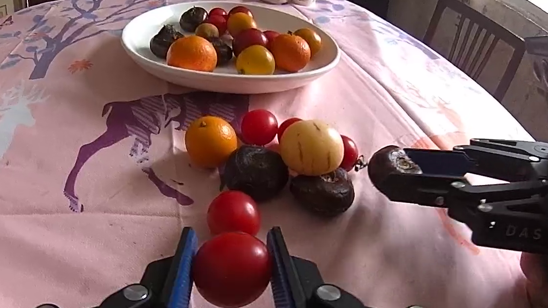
> Suppose one were moved onto the camera's line of sight to the other, both keeping their distances. Which of the red tomato at <230, 267> or the pale yellow round fruit at <312, 146> would do the blocking?
(A) the pale yellow round fruit (B) the red tomato
(B)
> Flicking between left and right images of a stereo camera here, which would appear to jump more: the pale yellow round fruit at <312, 146> or the red tomato at <230, 267>?
(A) the pale yellow round fruit (B) the red tomato
(B)
